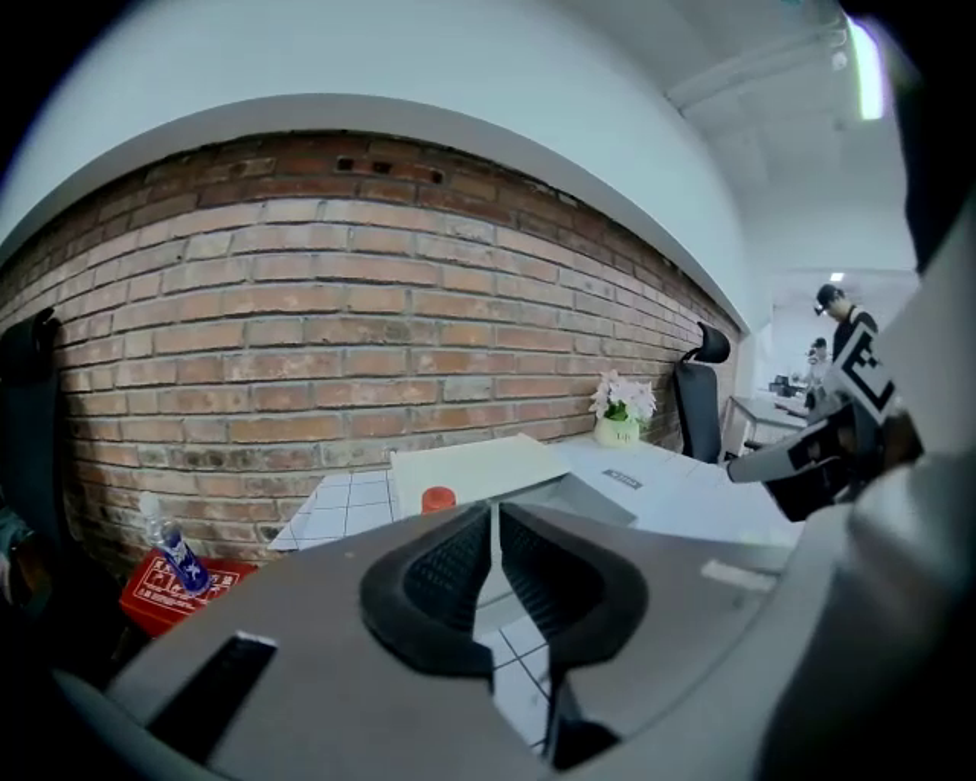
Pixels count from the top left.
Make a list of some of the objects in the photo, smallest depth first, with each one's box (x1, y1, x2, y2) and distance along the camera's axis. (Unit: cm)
1. orange bottle cap: [422, 487, 456, 513]; 18.5 cm
2. white flower pot: [593, 418, 639, 448]; 55.9 cm
3. black office chair: [674, 322, 730, 464]; 82.4 cm

